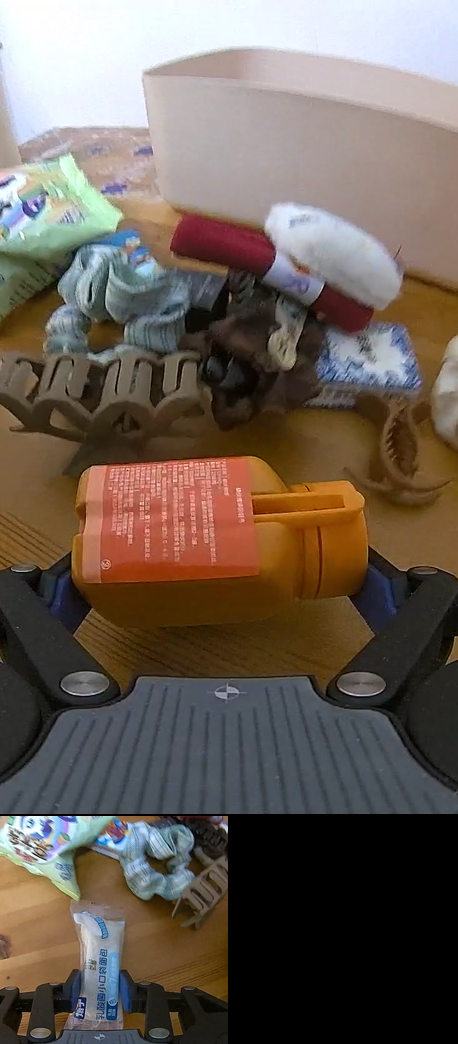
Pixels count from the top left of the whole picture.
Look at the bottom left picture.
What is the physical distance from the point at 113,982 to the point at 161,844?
5.00 inches

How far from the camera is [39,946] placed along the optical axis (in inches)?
7.26

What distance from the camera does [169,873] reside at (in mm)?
208

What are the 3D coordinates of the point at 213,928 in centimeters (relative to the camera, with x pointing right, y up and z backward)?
(11.0, 0.2, -20.3)

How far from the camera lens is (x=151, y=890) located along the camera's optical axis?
0.19 meters

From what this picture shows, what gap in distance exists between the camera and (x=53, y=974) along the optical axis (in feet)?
0.57

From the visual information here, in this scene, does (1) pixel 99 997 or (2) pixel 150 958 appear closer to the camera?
(1) pixel 99 997

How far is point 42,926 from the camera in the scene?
193 mm

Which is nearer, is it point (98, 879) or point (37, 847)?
point (37, 847)

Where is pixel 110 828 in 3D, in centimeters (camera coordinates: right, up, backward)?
(-0.2, 10.5, -18.9)

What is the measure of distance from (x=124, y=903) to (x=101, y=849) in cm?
6.6

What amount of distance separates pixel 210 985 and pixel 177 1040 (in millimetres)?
147

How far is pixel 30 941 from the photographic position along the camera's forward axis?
18.5cm

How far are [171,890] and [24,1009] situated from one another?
0.16 m

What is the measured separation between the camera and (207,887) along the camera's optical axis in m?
0.17

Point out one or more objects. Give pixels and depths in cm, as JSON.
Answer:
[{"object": "bread packet", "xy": [99, 965], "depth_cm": 14.2}]

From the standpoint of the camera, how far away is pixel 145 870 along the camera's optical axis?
0.600 ft
